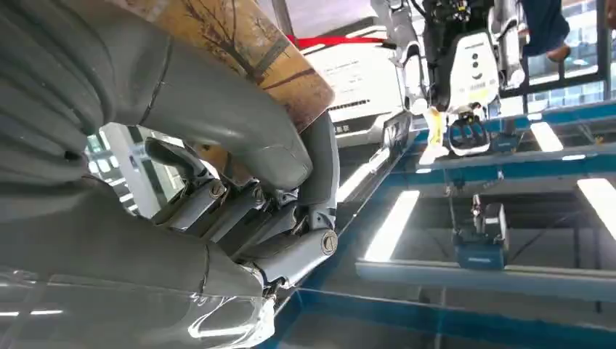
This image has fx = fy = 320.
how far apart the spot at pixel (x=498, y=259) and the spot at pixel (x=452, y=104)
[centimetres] Best guess: 99.1 cm.
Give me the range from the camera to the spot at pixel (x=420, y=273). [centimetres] Roughly 228.7 cm.
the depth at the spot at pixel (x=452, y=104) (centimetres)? Roughly 169.7 cm from the viewpoint.
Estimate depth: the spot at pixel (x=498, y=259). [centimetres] Around 189.6 cm.
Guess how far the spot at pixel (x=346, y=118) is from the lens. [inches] 302.1 in, roughly.
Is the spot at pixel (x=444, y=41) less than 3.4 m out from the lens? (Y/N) Y
